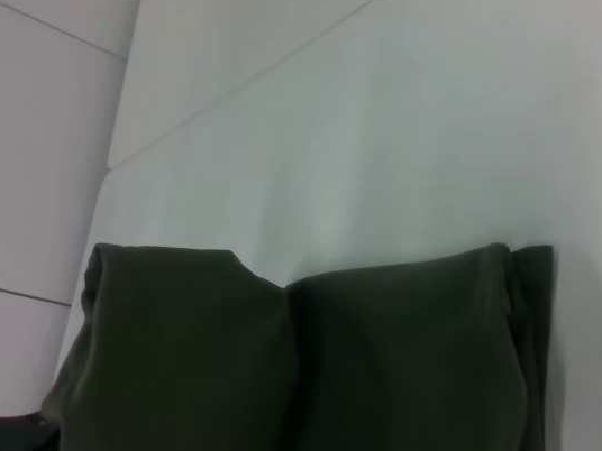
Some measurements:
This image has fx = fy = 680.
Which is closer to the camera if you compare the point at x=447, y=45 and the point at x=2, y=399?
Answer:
point at x=447, y=45
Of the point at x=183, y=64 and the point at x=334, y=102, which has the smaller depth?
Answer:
point at x=334, y=102
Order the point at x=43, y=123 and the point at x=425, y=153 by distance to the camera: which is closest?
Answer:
point at x=425, y=153
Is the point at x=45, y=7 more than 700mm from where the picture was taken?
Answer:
yes
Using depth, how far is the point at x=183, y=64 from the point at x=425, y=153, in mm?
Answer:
523
